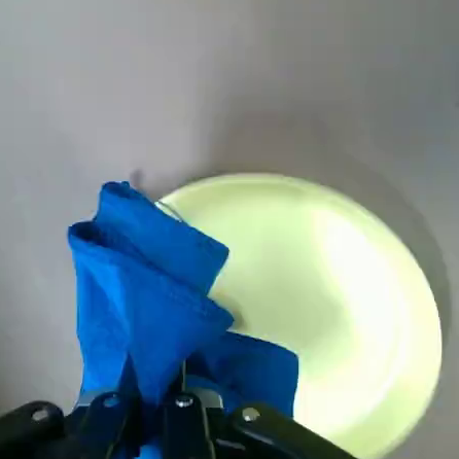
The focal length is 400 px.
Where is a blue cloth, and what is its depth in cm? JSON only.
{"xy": [148, 268], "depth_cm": 13.7}
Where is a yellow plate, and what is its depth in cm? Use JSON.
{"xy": [317, 280], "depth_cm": 20.5}
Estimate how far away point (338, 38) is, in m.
0.181
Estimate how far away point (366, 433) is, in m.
0.214
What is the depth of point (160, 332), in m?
0.133
